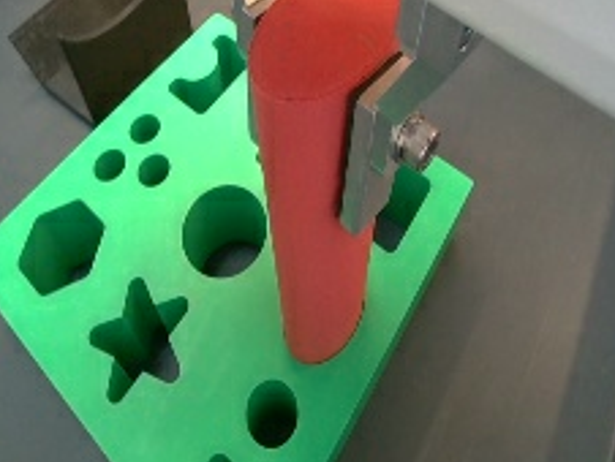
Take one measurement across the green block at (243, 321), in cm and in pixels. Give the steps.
True size ≈ 23.0 cm
Endpoints: (39, 188), (365, 400)
Size in the image = √((365 - 39)² + (400 - 188)²) = 389 px
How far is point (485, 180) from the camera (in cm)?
33.1
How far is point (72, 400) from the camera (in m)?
0.220
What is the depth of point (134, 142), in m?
0.293
